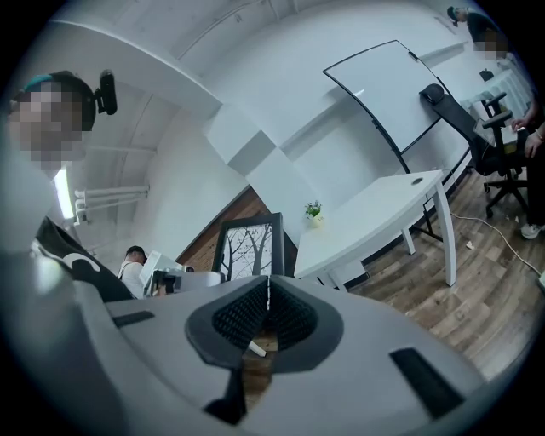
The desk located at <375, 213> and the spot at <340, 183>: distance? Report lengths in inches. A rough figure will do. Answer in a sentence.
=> The straight-line distance between the desk located at <375, 213> and the spot at <340, 183> is 27 in.
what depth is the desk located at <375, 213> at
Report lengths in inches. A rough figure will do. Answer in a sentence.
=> The estimated depth of the desk located at <375, 213> from the camera is 19 in.
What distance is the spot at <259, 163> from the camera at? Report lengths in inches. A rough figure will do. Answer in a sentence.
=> The spot at <259, 163> has a depth from the camera of 43 in.
